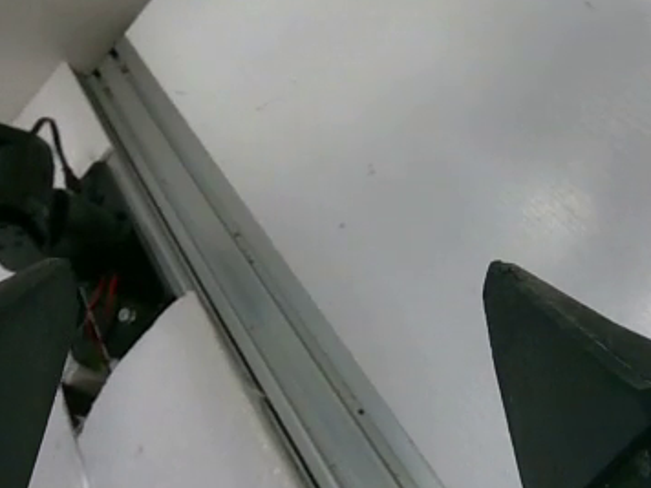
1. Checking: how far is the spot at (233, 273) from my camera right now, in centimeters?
51.4
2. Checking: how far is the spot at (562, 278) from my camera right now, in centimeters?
36.0
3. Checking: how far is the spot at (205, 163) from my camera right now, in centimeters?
57.1
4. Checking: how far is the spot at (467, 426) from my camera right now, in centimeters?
36.4
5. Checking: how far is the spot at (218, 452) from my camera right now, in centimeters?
44.6
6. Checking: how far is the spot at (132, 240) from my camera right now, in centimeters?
57.5
